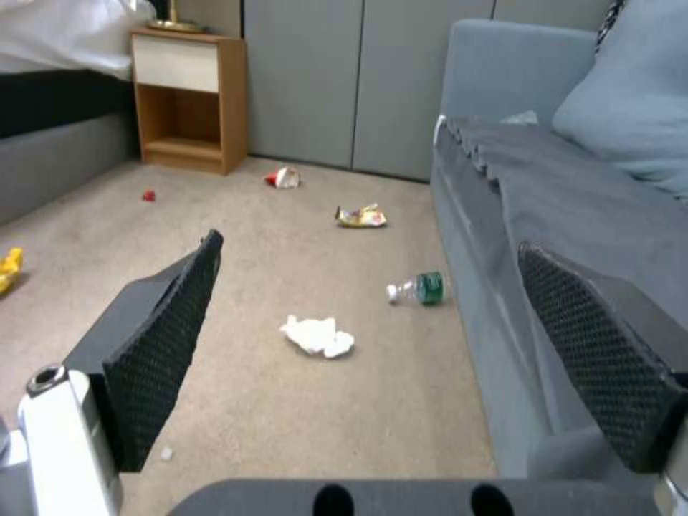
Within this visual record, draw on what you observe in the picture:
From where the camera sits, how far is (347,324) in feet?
2.65

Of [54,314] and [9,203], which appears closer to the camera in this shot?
[54,314]

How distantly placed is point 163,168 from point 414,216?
109.3 centimetres

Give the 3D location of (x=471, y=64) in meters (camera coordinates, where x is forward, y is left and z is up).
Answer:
(1.391, -0.509, 0.583)

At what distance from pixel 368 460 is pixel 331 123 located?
1386 mm

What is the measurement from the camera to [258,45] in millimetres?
1642

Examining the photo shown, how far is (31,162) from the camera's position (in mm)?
1075

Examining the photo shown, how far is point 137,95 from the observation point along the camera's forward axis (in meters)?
1.45

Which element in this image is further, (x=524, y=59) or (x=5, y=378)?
(x=524, y=59)

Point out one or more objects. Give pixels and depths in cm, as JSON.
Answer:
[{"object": "green bottle", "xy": [418, 287], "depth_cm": 89.1}, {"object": "white tissue", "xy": [317, 336], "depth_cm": 74.7}, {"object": "snack wrapper", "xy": [360, 216], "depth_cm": 126.6}]

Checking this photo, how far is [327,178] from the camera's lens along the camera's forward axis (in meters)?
1.65

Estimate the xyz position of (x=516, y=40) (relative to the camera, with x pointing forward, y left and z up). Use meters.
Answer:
(1.339, -0.665, 0.632)

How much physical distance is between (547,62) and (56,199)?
1832mm

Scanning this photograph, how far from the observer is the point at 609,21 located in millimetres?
1358

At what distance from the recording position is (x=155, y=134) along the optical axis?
5.227 ft

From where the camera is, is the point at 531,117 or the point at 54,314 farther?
the point at 531,117

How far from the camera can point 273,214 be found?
1256 mm

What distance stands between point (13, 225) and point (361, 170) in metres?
1.33
